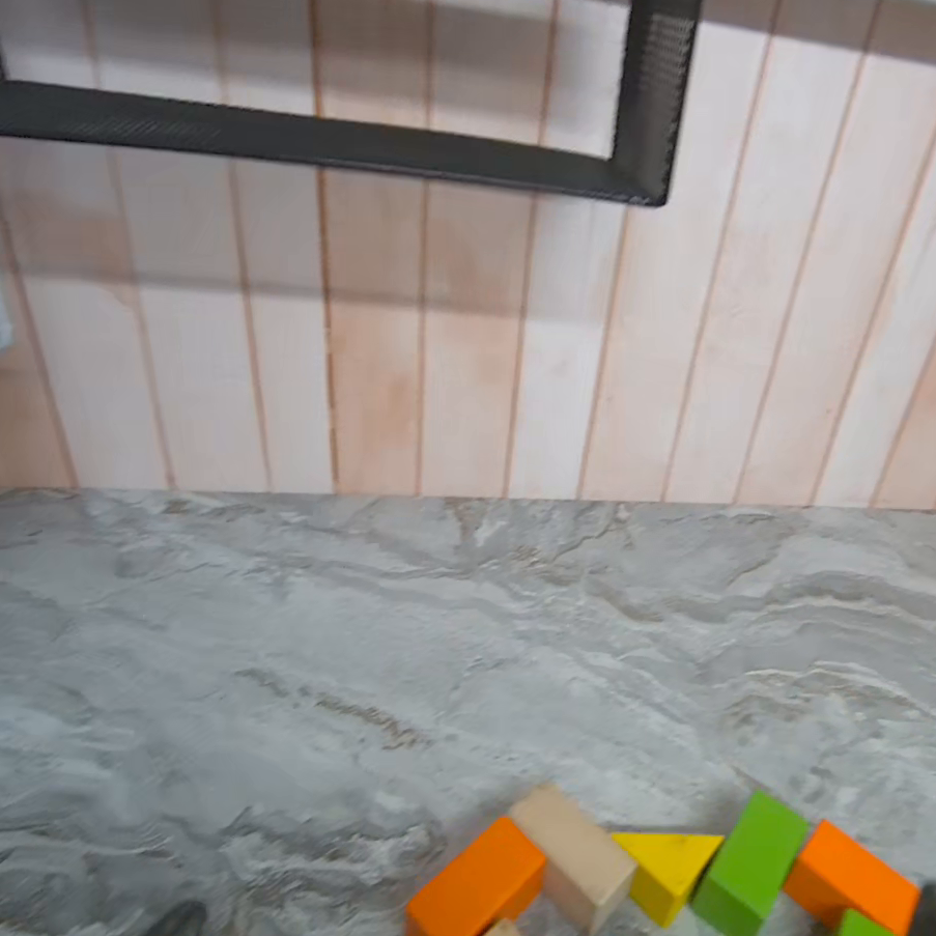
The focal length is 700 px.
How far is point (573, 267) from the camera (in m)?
0.497
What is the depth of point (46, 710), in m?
0.369
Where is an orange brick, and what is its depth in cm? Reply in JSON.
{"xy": [485, 888], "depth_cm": 29.6}
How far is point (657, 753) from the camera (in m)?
0.400
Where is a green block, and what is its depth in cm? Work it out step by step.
Location: (740, 884)
Edges: (715, 928), (789, 809)
Apparent size = √((789 − 715)² + (928 − 809)²) = 140 px
Real size ≈ 6.4 cm
Depth = focal length × real size / apparent size = 700 × 6.4 / 140 = 32.0 cm
